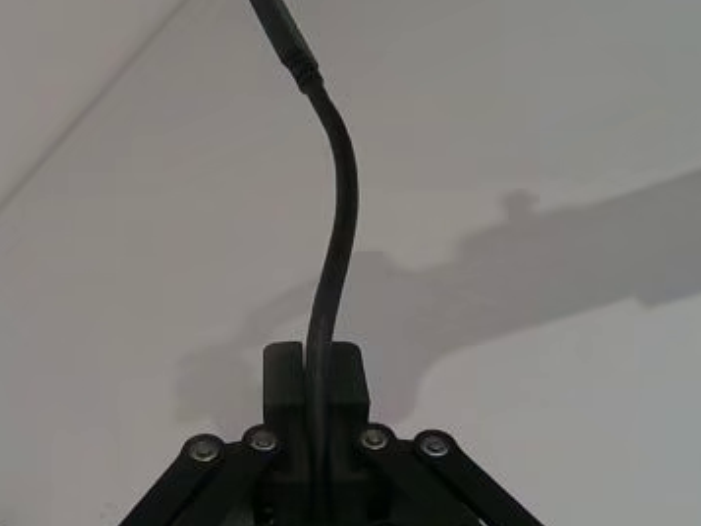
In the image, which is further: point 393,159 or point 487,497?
point 393,159

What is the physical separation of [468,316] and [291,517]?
207 mm

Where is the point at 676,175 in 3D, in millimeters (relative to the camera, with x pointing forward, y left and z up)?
(366, -147, 39)

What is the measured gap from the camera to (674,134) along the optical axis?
0.388 m

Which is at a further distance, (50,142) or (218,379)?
(50,142)

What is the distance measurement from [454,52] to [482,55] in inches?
0.88

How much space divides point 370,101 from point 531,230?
179 mm

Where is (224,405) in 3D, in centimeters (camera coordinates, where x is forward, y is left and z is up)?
(34.2, 5.7, -6.4)

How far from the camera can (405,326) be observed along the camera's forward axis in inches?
13.60

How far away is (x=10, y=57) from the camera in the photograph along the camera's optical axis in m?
0.588

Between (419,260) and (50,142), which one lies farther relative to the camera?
(50,142)

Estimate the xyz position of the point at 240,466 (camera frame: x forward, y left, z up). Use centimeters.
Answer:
(14.3, 2.1, -3.8)

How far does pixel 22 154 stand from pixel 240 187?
0.234 metres

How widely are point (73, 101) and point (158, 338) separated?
1.113 ft

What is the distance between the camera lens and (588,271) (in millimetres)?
340

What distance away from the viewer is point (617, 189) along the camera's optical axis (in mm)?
372

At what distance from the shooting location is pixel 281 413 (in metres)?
0.155

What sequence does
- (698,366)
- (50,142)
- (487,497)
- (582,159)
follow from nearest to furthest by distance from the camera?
(487,497) < (698,366) < (582,159) < (50,142)

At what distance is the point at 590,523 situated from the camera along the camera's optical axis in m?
0.261

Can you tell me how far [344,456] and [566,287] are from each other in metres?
0.210

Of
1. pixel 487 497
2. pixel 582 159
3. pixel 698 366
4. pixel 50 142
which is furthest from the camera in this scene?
pixel 50 142

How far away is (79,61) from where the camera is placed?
65.5 centimetres

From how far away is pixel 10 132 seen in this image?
59.6 cm
